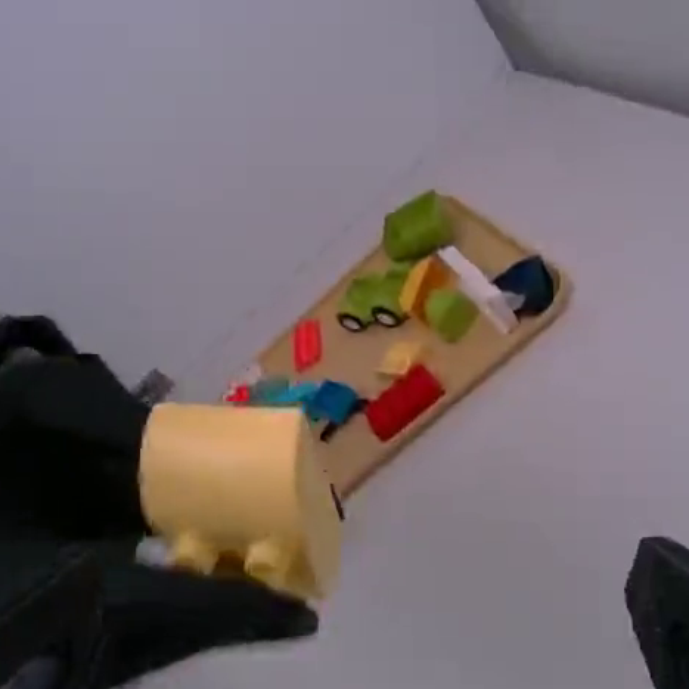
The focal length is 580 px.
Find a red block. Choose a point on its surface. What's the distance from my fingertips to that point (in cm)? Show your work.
Where the fingertips would meet: pixel (370, 573), depth ≈ 9.5 cm
Red block: pixel (415, 391), depth ≈ 46.3 cm
Ahead = object depth - fingertip depth = 46.3 - 9.5 = 36.8 cm
Right of the fingertips ≈ 3.8 cm
Down from the fingertips ≈ -1.0 cm
Total distance = sqrt(ahead^2 + right^2 + down^2) = sqrt(36.8^2 + 3.8^2 + (-1.0)^2) = 37.0 cm
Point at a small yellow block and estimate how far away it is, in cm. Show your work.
Pixel: (402, 354)
Opposite edges: (383, 374), (415, 343)
Span in pixels = sqrt((415 - 383)^2 + (374 - 343)^2) = 45 px
Physical span ≈ 3.8 cm
Depth = focal length * physical span / span in pixels = 580 * 3.8 / 45 = 49.0 cm
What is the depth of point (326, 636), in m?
0.405
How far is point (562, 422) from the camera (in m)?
0.385
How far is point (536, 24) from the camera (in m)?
0.650
